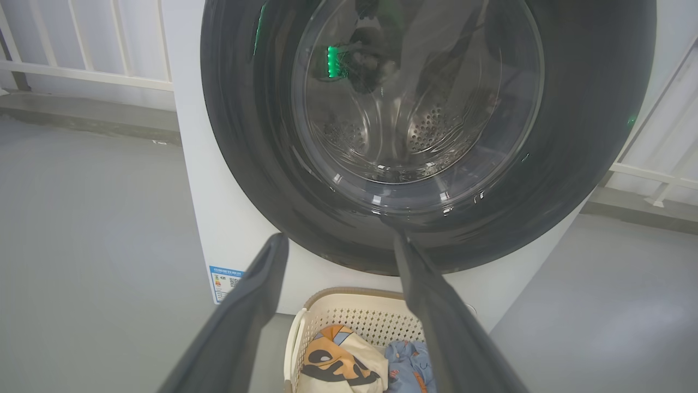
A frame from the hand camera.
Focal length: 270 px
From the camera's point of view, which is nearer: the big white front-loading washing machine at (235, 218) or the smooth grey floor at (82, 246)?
The big white front-loading washing machine.

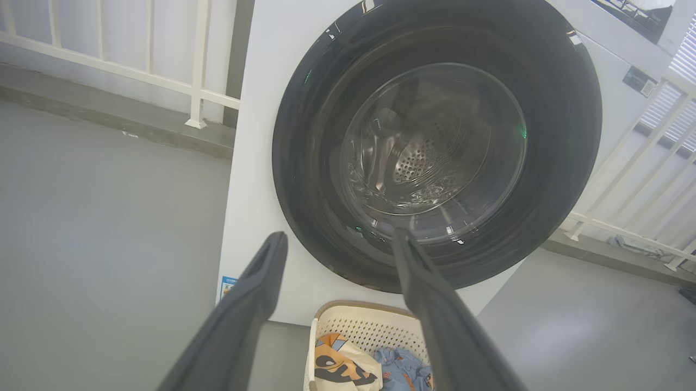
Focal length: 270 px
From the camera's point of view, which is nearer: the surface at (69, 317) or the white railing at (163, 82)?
The surface at (69, 317).

